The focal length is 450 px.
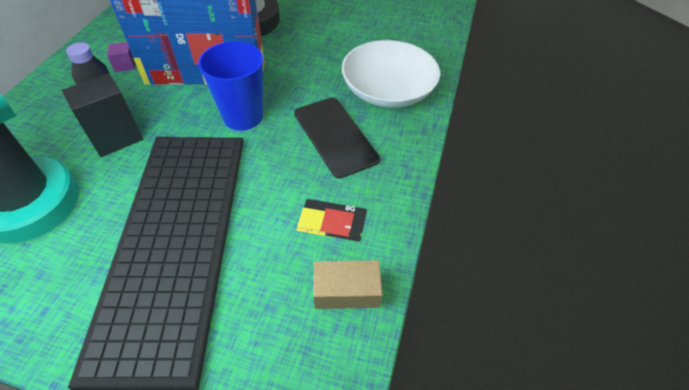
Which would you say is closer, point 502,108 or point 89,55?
point 89,55

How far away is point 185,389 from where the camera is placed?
1.518ft

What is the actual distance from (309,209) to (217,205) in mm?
121

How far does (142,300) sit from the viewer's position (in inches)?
20.03

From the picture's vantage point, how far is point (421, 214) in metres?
0.610

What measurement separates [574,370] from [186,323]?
1.228 m

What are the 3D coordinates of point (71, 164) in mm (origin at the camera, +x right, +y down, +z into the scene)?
(-398, -44, 652)

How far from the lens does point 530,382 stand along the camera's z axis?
1282 millimetres

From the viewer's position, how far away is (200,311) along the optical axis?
19.76 inches

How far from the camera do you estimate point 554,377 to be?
1.292 meters

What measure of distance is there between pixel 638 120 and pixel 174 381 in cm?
216.1

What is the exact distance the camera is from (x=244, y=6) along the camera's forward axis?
65.6 centimetres

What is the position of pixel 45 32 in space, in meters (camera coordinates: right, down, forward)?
(-0.604, -0.327, 0.903)

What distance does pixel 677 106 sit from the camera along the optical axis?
2025 mm

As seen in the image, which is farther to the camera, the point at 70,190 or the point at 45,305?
the point at 70,190

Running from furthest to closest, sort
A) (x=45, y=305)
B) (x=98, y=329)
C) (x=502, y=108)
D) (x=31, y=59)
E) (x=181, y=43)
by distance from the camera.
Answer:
1. (x=502, y=108)
2. (x=31, y=59)
3. (x=181, y=43)
4. (x=45, y=305)
5. (x=98, y=329)

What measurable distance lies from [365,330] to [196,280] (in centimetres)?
20.5
